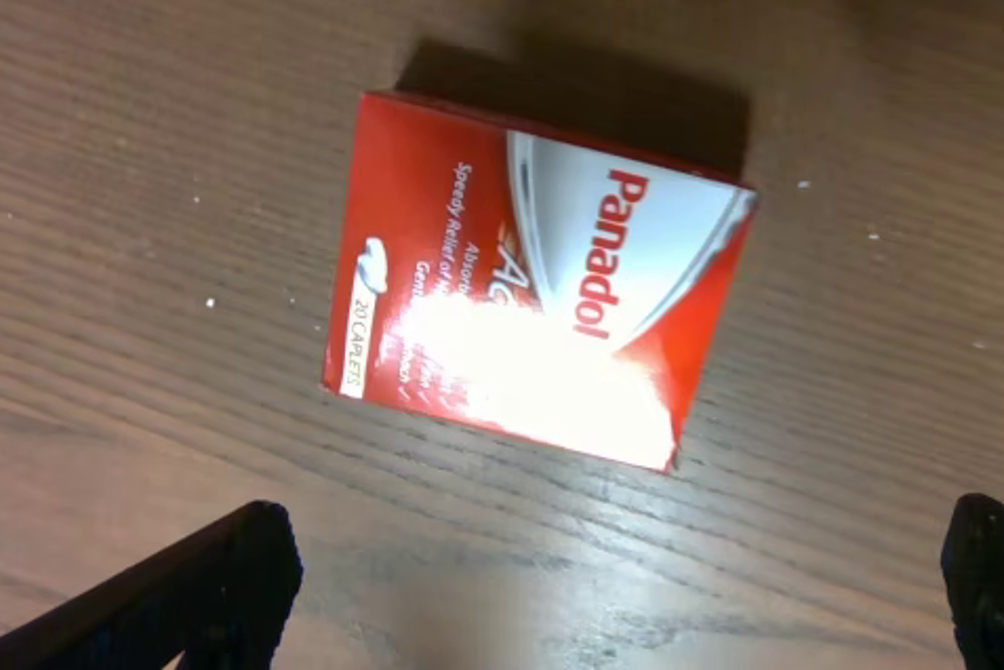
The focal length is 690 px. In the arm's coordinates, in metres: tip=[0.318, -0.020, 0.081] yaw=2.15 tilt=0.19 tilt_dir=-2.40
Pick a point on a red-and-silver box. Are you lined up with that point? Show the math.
Red-and-silver box: pixel (544, 241)
Going straight down, the gripper lands at: (607, 374)
Offset right in the image ≈ -0.014 m
Offset up in the image ≈ 0.030 m
Image right, in the arm's axes = (cos(yaw), sin(yaw)) = (cos(2.15), sin(2.15)) = (-0.547, 0.837)
Image up, in the arm's axes = (-sin(yaw), cos(yaw)) = (-0.837, -0.547)
Move = offset right · image right + offset up · image up = -0.014 · (-0.547, 0.837) + 0.030 · (-0.837, -0.547) = (-0.017, -0.028) m
Goal = tip + move = (0.318, -0.020) + (-0.017, -0.028) = (0.301, -0.048) m
Distance to move = √((-0.017)² + (-0.028)²) = 0.033 m
Lined up (within 0.02 m)? 0.033 ≥ 0.02, so no
